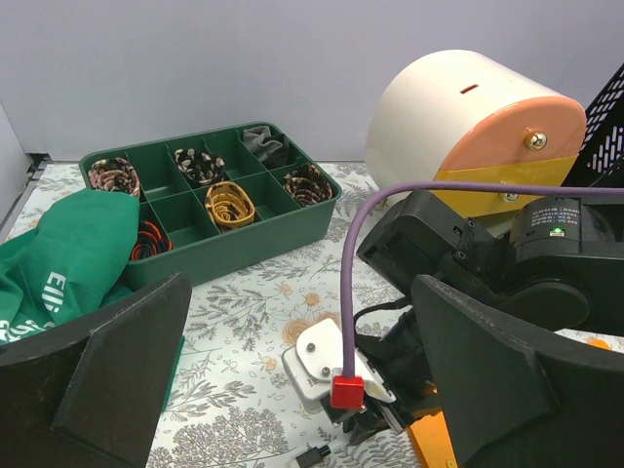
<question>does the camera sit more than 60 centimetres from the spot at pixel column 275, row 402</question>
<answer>No.</answer>
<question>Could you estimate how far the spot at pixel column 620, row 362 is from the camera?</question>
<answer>~6.5 centimetres.</answer>
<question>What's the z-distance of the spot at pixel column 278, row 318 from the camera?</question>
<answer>~47.2 centimetres.</answer>
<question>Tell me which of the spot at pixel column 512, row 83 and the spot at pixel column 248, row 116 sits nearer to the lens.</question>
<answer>The spot at pixel column 512, row 83.</answer>
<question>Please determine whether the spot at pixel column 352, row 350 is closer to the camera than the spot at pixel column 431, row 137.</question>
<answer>Yes.</answer>
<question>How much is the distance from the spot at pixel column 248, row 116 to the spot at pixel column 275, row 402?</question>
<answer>~48.5 centimetres.</answer>
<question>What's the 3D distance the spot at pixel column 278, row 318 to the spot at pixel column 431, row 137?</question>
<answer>~28.3 centimetres.</answer>
